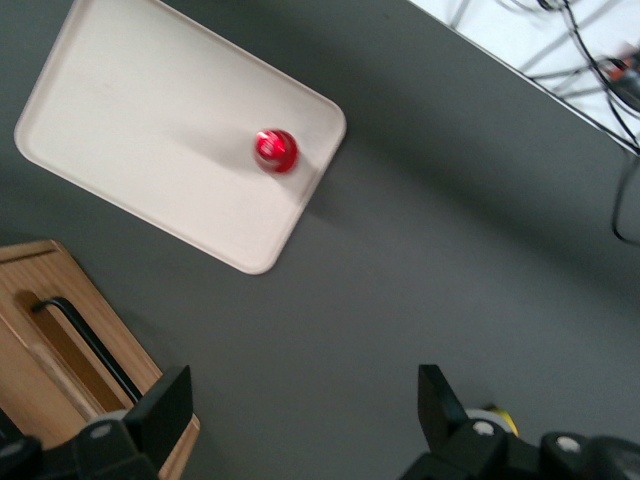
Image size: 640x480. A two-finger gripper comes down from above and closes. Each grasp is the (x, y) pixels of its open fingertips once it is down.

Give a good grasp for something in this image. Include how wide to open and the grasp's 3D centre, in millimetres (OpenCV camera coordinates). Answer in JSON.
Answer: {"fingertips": [[249, 162], [303, 140]], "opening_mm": 73, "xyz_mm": [-59, -110, 477]}

